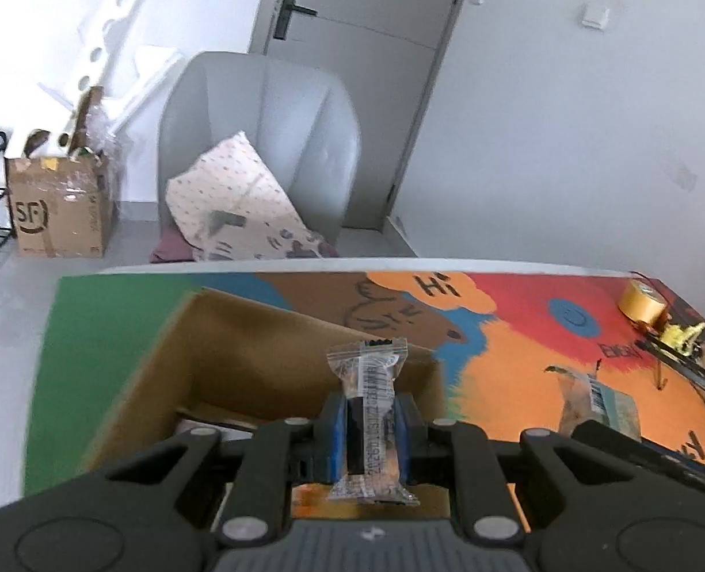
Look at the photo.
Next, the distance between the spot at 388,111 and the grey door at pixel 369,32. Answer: 42.1 cm
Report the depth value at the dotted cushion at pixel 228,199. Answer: 93.7 cm
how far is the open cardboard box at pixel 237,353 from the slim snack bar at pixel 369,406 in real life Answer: 15.8 cm
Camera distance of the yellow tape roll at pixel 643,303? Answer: 61.8 cm
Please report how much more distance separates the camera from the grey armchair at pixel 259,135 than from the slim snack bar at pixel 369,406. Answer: 87.3 cm
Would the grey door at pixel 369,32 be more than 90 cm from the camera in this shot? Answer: yes
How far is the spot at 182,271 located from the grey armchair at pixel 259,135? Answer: 66.9 cm
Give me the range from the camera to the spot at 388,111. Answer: 199.3 cm
